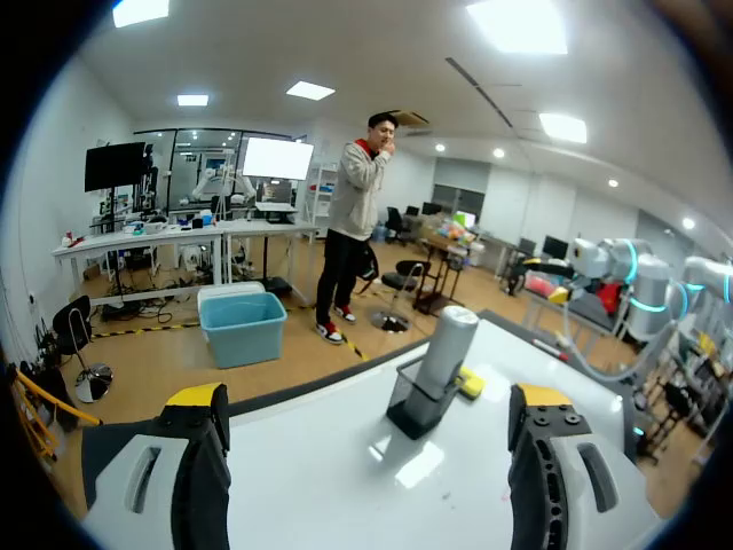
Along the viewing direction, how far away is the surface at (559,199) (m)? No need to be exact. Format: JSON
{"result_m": 3.45}
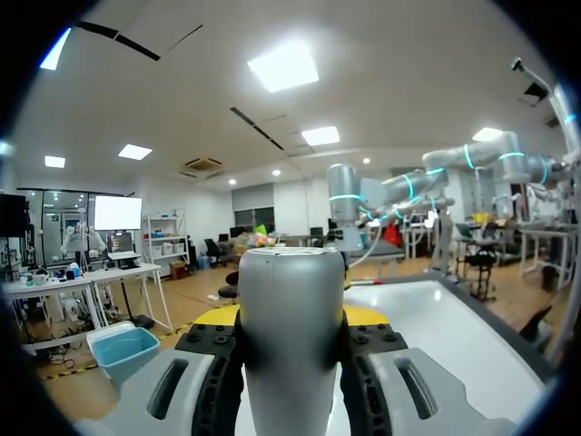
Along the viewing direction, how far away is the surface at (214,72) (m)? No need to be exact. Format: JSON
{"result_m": 1.39}
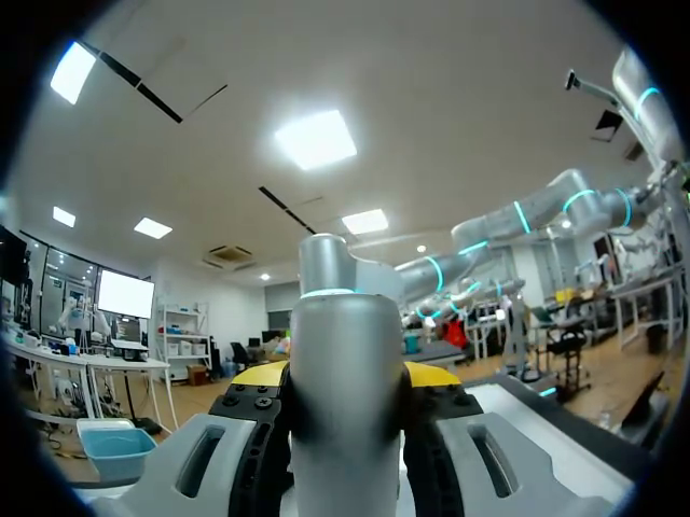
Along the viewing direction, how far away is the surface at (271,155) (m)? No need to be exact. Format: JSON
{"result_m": 1.96}
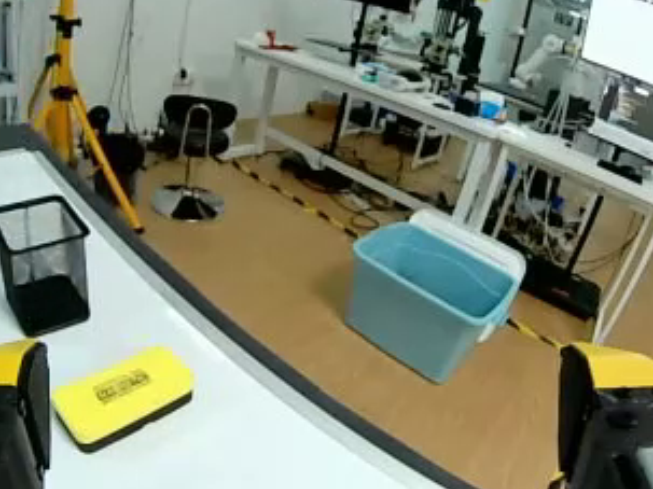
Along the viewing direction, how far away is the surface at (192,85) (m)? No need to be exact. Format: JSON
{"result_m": 2.93}
